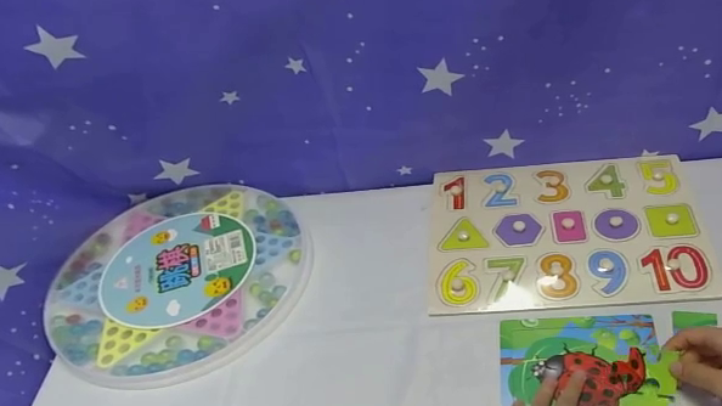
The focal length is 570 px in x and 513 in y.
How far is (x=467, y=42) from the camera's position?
1.801 ft

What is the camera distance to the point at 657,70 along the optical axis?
0.561 m

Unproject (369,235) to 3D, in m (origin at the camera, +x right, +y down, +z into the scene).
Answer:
(0.010, 0.041, 0.652)

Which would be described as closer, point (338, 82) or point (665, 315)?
point (665, 315)

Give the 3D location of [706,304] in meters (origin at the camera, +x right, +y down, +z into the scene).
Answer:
(0.328, 0.107, 0.489)

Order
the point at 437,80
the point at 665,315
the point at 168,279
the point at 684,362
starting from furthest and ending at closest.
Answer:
the point at 168,279 > the point at 437,80 > the point at 665,315 > the point at 684,362

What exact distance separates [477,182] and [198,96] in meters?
0.315

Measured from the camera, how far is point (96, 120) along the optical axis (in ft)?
2.162

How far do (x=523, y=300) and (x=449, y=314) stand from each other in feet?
0.250

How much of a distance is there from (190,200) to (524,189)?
405 millimetres

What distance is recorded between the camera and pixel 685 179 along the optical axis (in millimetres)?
602

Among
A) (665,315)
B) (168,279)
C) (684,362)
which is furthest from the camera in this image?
(168,279)

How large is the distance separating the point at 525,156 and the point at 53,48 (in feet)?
1.541

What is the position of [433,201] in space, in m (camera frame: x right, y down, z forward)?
(0.084, -0.002, 0.668)

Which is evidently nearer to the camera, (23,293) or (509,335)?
(509,335)

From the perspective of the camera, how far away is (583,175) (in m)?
0.642

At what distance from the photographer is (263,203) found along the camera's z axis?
724 mm

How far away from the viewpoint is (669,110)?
1.949 feet

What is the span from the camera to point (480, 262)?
0.587 metres

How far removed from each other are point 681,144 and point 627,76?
12.6cm

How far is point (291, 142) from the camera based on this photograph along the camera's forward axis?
702mm

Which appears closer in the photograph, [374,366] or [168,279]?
[374,366]

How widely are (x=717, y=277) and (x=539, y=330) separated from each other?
0.190 m
